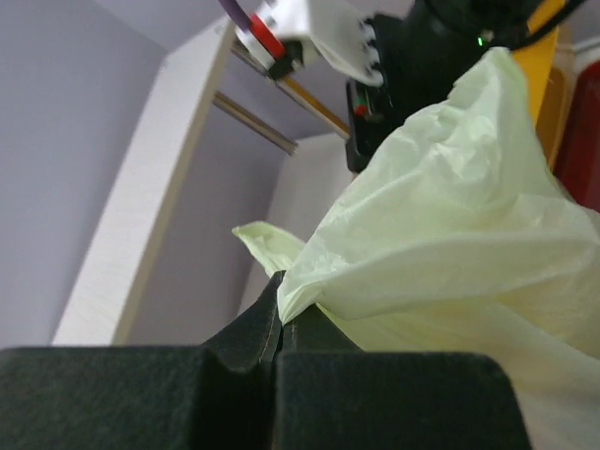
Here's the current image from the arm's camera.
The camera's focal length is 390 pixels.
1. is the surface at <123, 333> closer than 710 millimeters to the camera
Yes.
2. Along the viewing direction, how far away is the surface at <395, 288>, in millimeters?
About 122 millimeters.
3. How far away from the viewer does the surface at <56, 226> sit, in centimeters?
About 55.4 centimeters.
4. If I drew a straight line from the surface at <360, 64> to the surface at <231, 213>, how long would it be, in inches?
About 21.5 inches.
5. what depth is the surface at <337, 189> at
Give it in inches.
About 25.8 inches.
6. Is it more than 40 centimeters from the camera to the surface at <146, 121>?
Yes.
